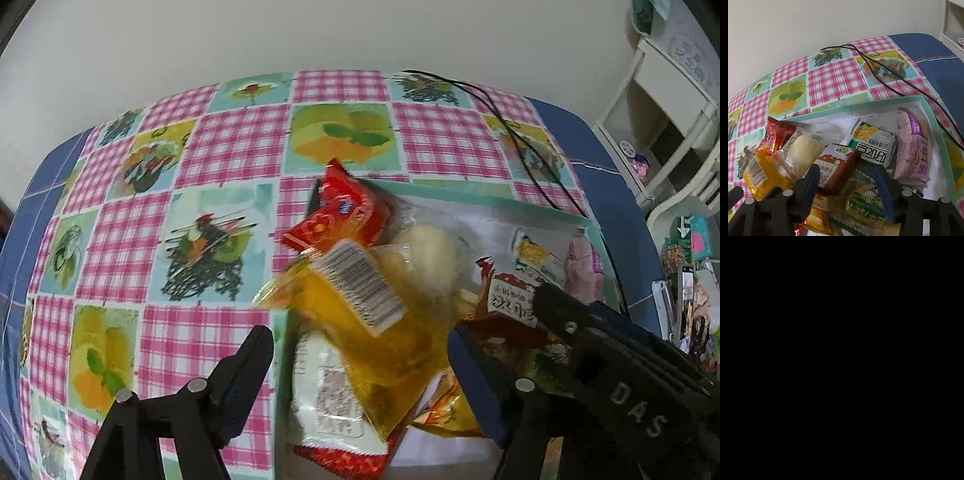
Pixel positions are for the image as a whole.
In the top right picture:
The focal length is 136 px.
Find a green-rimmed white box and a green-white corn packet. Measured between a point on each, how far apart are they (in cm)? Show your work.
Green-rimmed white box: at (934, 121), depth ≈ 17.1 cm
Green-white corn packet: at (874, 143), depth ≈ 17.6 cm
Offset across the image ≈ 9.9 cm
Depth offset = 17.6 - 17.1 = 0.5 cm
Total distance = √(offset across the image² + depth offset²) = √(9.9² + 0.5²) = 9.9 cm
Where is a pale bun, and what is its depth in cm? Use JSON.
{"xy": [803, 150], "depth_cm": 18.5}
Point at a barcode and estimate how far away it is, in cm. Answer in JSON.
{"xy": [762, 174], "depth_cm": 14.1}
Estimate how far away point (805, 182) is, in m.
0.087
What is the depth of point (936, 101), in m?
0.202
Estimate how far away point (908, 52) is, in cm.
28.6
